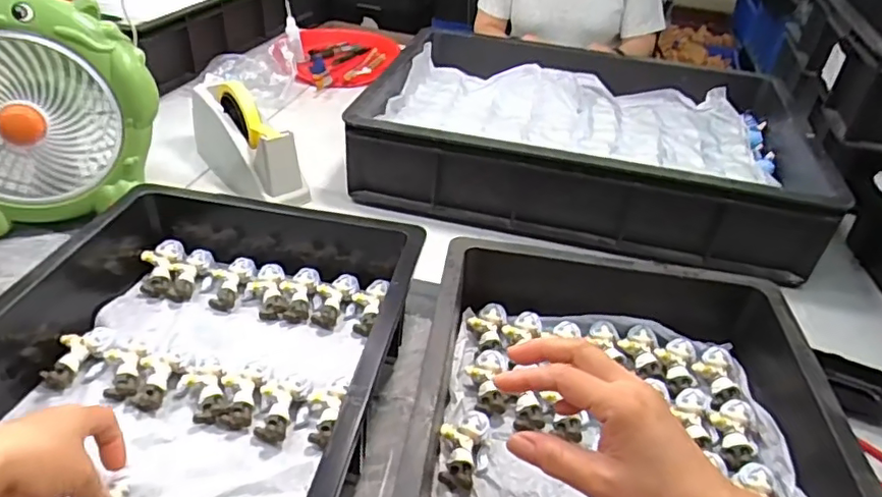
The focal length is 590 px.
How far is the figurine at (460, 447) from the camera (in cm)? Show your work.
Endpoints: (473, 410), (459, 491)
True size ≈ 6.7 cm
Size in pixels = √((473 - 459)² + (491 - 410)²) = 82 px
Distance = focal length · true size / size in pixels = 590 · 6.7 / 82 = 48.2 cm
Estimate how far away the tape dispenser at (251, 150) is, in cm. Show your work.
Endpoints: (193, 87), (309, 201)
True size ≈ 22.1 cm
Size in pixels = √((309 - 193)² + (201 - 87)²) = 163 px
Distance = focal length · true size / size in pixels = 590 · 22.1 / 163 = 80.0 cm
